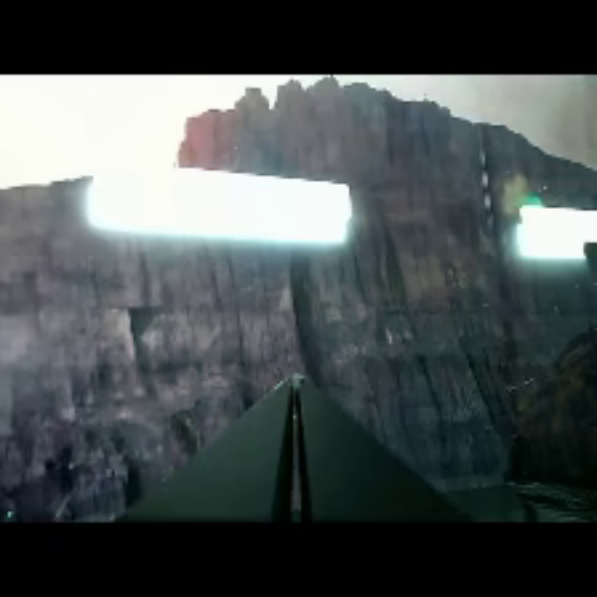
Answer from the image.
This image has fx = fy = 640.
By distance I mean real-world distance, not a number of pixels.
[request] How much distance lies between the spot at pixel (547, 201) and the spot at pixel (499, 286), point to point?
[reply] Estimated: 0.106m.
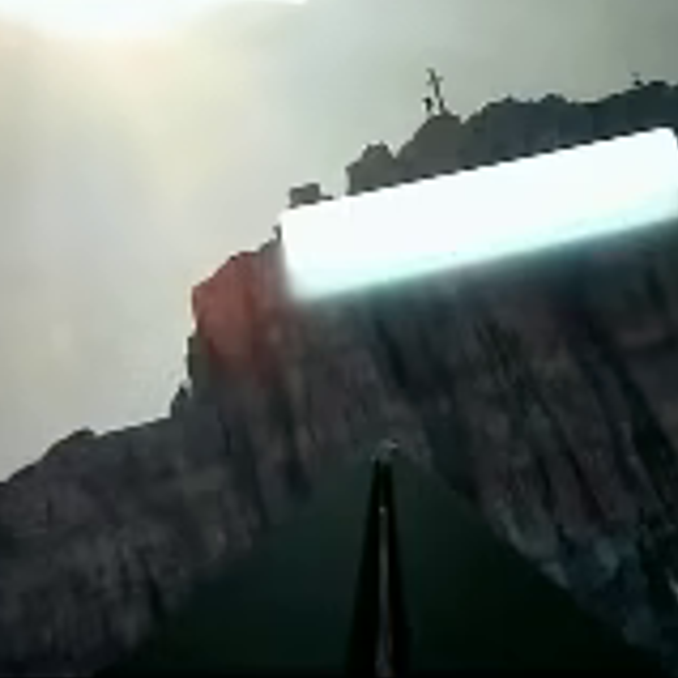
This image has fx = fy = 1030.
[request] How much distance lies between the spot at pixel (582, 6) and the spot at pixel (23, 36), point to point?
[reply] Estimated: 0.340m.
